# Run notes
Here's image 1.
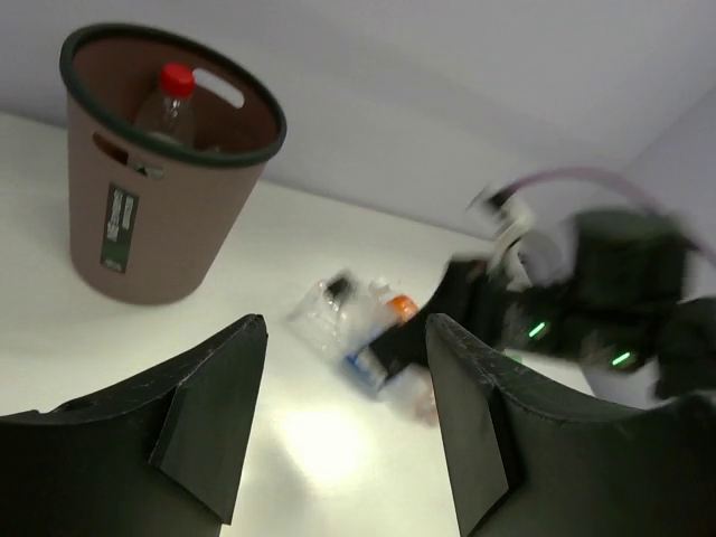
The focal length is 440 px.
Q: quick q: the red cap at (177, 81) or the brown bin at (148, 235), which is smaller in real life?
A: red cap
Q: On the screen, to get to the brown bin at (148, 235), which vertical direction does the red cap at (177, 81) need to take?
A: down
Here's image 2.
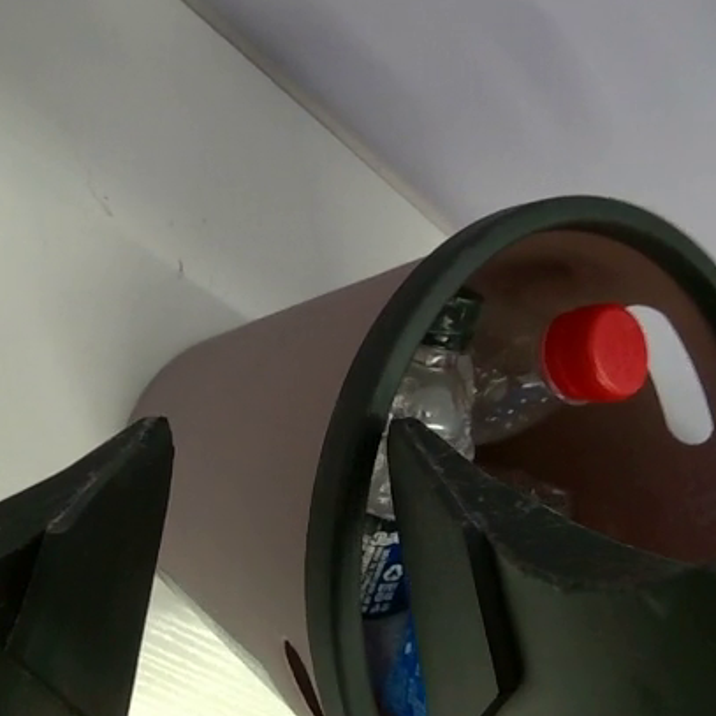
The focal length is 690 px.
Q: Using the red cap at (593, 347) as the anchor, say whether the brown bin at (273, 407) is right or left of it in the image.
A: left
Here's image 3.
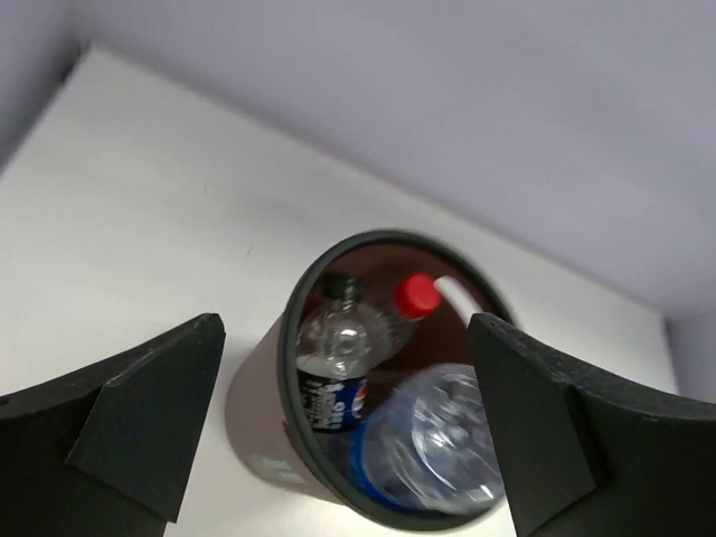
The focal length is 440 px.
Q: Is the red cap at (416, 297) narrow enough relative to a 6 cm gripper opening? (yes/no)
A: yes
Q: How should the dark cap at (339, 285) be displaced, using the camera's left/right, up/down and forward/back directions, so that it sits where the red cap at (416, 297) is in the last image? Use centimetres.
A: right: 5.7 / down: 0.8 / forward: 0.3
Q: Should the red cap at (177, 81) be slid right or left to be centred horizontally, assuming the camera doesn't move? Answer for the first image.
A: right
